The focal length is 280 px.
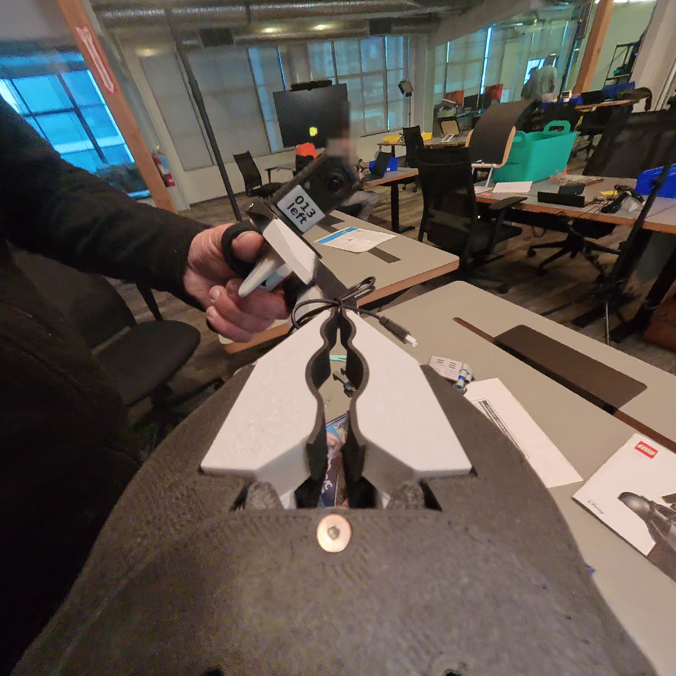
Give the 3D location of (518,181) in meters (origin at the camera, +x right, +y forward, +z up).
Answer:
(1.289, 2.025, 1.115)

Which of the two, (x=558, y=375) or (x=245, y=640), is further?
(x=558, y=375)

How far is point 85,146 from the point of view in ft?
13.978

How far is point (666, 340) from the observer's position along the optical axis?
4.969ft

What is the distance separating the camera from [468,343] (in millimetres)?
683

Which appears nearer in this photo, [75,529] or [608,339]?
[75,529]

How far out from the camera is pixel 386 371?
0.092 meters

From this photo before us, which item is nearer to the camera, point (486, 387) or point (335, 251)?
point (486, 387)

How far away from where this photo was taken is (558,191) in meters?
1.710

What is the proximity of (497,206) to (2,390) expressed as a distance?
2.007 meters

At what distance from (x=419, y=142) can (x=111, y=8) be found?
15.370ft

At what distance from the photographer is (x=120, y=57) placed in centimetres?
489.6

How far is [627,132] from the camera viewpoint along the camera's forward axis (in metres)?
1.973

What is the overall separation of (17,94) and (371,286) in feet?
20.295

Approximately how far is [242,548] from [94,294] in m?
1.647

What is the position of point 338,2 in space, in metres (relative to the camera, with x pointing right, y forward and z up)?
(0.009, 4.825, 5.699)

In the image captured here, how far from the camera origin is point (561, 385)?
550 mm

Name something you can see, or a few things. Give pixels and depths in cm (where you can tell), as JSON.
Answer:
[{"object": "bundled black cable", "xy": [338, 303]}, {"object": "plug", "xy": [398, 331], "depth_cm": 17.0}]
